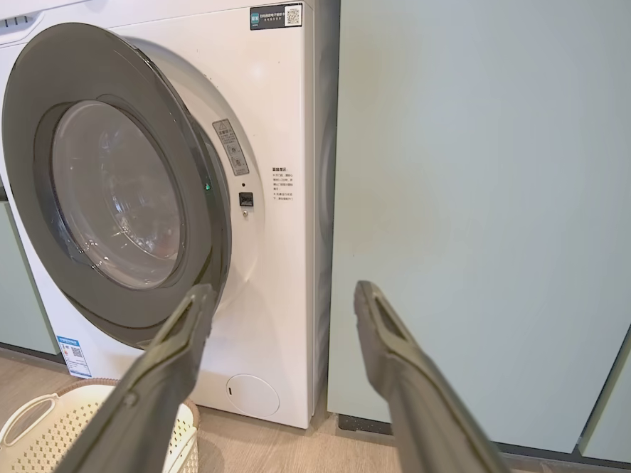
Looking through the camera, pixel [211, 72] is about 0.46 metres away.
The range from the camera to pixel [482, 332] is 0.54 metres.
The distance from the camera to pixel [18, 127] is 0.51 metres.
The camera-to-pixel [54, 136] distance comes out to 0.52 metres.
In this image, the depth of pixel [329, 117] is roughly 0.47 metres.
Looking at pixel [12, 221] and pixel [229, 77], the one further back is pixel [12, 221].
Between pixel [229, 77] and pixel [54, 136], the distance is 0.32 metres.
